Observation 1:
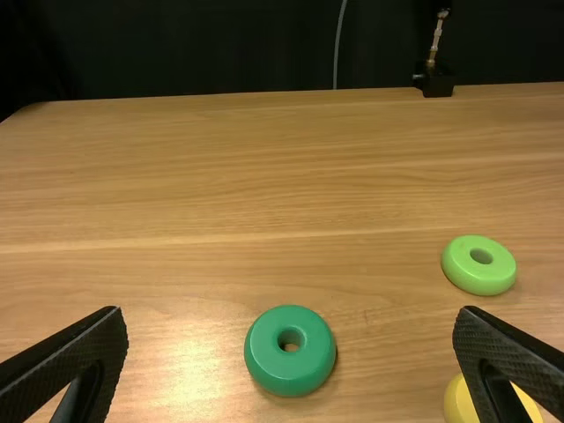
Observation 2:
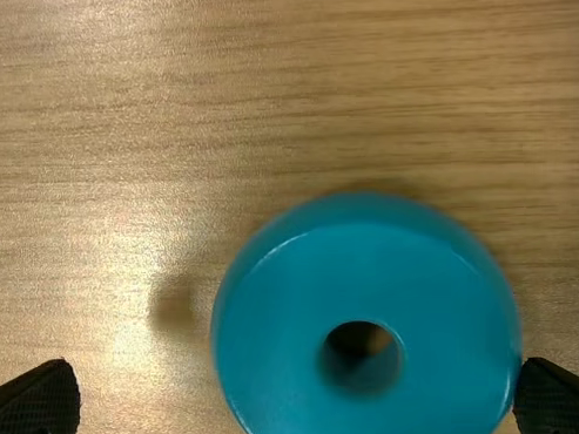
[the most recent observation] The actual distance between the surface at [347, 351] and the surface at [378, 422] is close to 2 centimeters.
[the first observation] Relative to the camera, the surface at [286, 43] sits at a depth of 58 centimeters.
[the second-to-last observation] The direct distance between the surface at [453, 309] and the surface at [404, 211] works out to 11 centimeters.
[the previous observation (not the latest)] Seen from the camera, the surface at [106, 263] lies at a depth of 29 centimeters.
